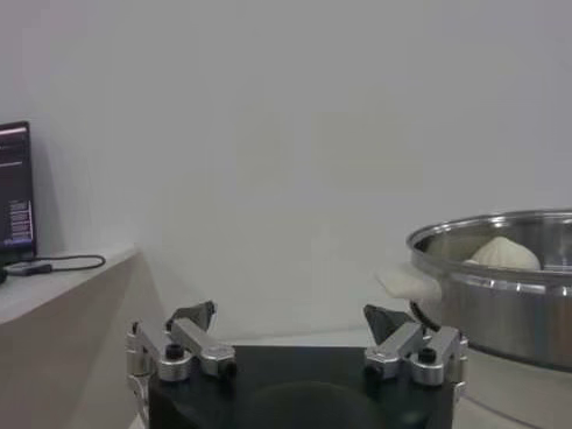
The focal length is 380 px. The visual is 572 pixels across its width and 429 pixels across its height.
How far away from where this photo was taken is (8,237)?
0.68m

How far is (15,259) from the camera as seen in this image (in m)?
0.66

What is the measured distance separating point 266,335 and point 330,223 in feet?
0.81

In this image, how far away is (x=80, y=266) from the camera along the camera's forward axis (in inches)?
22.65

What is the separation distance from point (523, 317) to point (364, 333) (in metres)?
0.42

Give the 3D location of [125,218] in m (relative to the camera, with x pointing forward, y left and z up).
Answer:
(0.726, 0.309, -0.008)

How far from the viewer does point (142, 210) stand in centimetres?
72.2

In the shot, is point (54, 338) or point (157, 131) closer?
point (157, 131)

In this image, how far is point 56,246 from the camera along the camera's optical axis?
2.426 feet

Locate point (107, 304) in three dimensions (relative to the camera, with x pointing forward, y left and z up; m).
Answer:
(0.750, 0.355, -0.179)

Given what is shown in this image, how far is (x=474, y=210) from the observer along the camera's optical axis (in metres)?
0.68

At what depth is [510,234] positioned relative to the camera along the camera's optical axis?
49.6 centimetres

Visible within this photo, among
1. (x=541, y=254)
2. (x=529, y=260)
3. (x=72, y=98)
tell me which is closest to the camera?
(x=529, y=260)

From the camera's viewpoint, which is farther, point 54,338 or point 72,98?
point 54,338

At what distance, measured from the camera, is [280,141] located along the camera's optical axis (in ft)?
2.27

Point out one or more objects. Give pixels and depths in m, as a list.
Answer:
- steamer (553, 315): 0.283 m

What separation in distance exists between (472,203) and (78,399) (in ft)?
2.85

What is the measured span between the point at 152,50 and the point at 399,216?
1.767 ft
